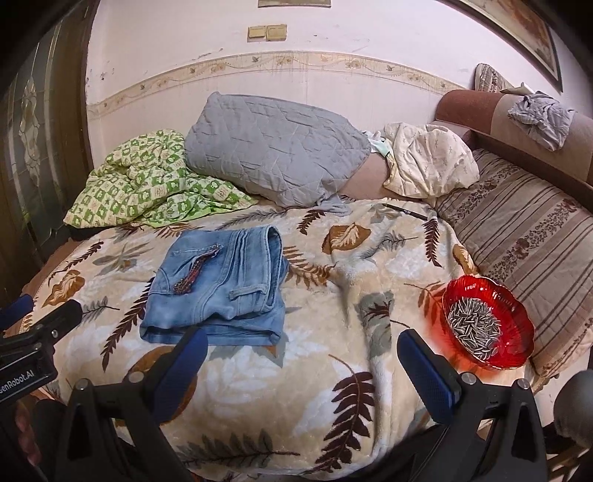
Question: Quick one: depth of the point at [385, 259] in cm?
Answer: 46.6 cm

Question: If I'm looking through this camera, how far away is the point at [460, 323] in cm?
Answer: 30.8 cm

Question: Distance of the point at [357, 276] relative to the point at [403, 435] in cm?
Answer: 24.2 cm

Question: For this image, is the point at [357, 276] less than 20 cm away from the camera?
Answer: No

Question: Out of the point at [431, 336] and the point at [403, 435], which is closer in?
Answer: The point at [403, 435]

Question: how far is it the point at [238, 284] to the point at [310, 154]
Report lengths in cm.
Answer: 46.0 cm

